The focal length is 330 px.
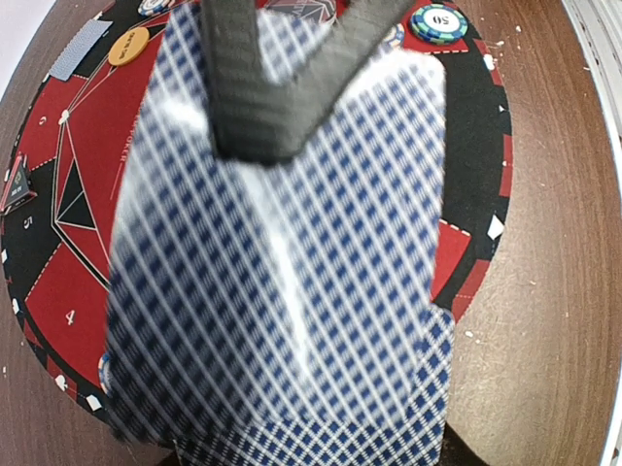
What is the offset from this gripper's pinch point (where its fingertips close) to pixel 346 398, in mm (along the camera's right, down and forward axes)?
(4, -22, -32)

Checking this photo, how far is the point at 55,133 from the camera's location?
23.8 cm

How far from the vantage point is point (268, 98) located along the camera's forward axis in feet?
0.170

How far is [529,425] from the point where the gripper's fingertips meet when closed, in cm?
15.4

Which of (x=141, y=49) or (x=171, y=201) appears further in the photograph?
(x=141, y=49)

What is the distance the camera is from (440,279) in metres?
0.174

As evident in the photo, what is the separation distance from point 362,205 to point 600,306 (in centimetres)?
20.5

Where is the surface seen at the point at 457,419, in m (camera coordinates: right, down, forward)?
(0.080, 0.103, 0.160)

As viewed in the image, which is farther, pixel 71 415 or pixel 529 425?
pixel 71 415

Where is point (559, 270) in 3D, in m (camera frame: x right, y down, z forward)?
(0.149, 0.017, 0.166)

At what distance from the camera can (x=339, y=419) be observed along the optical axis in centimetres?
6.0

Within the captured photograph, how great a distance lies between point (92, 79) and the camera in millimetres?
243

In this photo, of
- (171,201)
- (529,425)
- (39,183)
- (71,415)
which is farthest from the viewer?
(39,183)

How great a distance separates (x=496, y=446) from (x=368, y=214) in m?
0.185

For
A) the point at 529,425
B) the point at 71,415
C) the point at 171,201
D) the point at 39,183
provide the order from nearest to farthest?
the point at 171,201 → the point at 529,425 → the point at 71,415 → the point at 39,183

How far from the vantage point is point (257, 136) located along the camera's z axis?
0.054 meters

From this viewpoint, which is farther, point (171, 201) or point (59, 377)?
point (59, 377)

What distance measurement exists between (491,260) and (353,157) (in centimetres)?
14.6

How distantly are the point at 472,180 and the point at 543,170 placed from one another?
0.184ft

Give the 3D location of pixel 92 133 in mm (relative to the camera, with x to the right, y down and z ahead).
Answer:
(-198, -96, 228)

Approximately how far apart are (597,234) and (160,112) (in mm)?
245

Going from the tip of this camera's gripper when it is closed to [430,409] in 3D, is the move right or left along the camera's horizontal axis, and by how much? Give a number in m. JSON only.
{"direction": "right", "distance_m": 0.021}

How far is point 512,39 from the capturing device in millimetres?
198

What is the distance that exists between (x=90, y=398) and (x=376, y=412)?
0.787 ft

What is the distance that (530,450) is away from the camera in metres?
0.149

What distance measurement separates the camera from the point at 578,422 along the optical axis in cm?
14.6

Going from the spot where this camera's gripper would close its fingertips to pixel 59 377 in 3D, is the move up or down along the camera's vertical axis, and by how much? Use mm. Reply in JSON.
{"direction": "down", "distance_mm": 57}
